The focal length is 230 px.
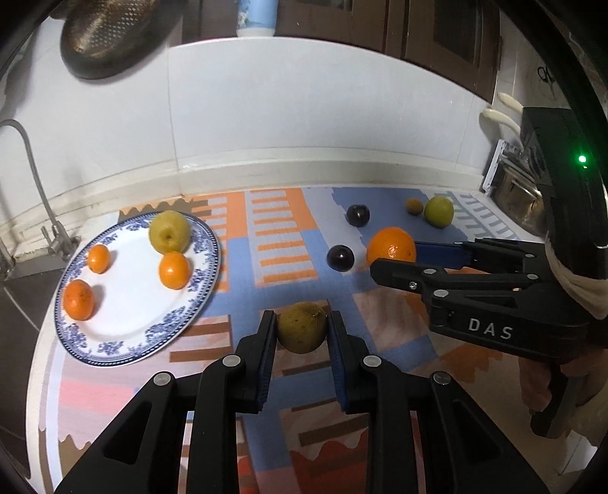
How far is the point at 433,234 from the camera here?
30.3 cm

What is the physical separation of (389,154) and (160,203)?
411 millimetres

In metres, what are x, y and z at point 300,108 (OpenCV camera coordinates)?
(-0.001, -0.230, 0.307)

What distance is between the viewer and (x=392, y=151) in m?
0.39

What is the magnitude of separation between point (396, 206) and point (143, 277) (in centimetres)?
37.0

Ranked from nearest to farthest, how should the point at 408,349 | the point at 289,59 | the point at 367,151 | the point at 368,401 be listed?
the point at 368,401
the point at 408,349
the point at 289,59
the point at 367,151

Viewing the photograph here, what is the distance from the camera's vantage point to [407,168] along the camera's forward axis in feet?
1.34

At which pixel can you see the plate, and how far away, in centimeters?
[125, 341], 14.7 centimeters

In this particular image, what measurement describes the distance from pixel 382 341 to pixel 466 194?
0.47 metres

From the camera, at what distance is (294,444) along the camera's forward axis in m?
0.12

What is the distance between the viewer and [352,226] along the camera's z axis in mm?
299

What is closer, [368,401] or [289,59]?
[368,401]

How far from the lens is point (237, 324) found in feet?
0.60

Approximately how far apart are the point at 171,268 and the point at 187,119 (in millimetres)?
237

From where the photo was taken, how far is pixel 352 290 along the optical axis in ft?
0.72

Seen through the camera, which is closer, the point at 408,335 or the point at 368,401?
the point at 368,401

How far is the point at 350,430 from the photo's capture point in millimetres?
125

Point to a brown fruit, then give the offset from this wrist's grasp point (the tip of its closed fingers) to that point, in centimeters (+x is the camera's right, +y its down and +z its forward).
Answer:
(302, 333), offset (0.1, 0.0, -2.7)

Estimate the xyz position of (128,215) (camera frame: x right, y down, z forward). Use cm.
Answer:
(-26.8, -6.6, 28.6)
